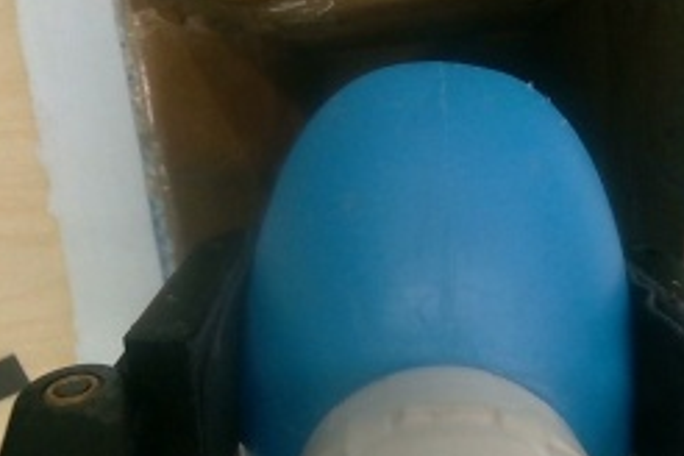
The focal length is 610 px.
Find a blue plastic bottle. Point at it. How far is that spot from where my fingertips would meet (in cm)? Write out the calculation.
Where the fingertips would meet: pixel (413, 271), depth ~ 11.4 cm
Blue plastic bottle: pixel (440, 257), depth ~ 7.4 cm
Ahead = object depth - fingertip depth = 7.4 - 11.4 = -4.0 cm
Right of the fingertips ~ 0.0 cm
Down from the fingertips ~ -0.4 cm
Straight-line distance = sqrt(ahead**2 + right**2 + down**2) = sqrt((-4.0)**2 + 0.0**2 + (-0.4)**2) = 4.0 cm
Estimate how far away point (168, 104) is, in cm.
11.7
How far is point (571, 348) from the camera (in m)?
0.07
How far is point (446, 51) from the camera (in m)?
0.24
